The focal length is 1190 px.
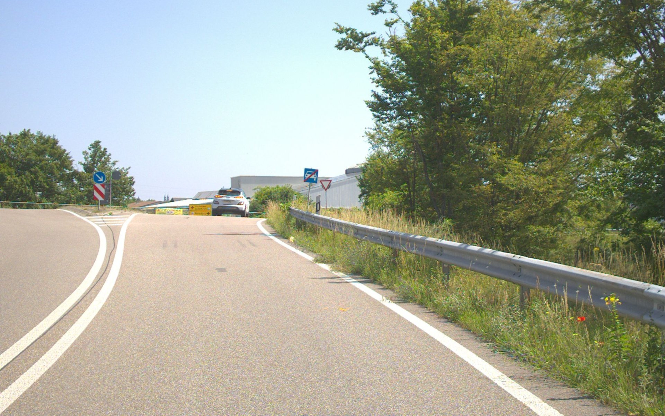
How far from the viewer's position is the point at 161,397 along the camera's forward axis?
345 inches

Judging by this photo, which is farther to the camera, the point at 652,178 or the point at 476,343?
the point at 652,178

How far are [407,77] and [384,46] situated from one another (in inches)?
46.1

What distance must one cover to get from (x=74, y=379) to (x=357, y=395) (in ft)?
7.82

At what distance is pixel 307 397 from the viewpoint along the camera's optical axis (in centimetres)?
872

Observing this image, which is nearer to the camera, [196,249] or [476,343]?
[476,343]

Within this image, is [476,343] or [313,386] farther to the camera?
[476,343]

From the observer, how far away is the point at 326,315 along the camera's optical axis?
46.8 ft

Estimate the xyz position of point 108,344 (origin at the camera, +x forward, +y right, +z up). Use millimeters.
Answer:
(11641, -2170, -1366)

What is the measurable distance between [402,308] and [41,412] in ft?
24.2

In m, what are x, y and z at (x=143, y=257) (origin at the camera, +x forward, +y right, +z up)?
(25.13, -3.96, -1.12)

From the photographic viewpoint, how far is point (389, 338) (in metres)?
12.1

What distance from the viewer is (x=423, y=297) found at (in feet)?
51.3

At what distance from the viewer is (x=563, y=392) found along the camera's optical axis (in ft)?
29.0

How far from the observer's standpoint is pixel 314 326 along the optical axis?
43.0ft

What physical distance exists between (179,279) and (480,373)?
410 inches

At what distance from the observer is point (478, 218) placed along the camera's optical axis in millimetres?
33607

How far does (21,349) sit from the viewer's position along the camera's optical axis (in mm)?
11338

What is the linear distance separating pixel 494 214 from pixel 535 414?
24151 mm

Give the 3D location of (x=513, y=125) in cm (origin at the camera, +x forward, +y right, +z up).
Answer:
(3307, 510, 216)

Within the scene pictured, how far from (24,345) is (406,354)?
3.77 meters

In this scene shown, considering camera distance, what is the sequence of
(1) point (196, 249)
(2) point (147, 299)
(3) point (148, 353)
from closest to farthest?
(3) point (148, 353) < (2) point (147, 299) < (1) point (196, 249)

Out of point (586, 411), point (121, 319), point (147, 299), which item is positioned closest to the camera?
point (586, 411)
